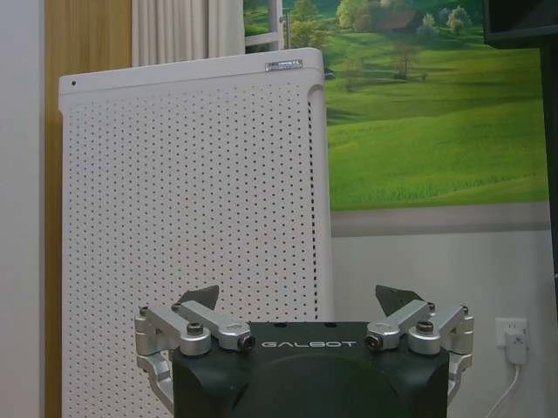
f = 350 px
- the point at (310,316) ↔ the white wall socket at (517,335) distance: 73.5 cm
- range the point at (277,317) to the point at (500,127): 89.5 cm
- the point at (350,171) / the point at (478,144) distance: 38.8 cm
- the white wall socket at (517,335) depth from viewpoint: 96.2 cm
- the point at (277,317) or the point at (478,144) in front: the point at (277,317)
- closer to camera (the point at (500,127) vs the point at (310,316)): the point at (310,316)
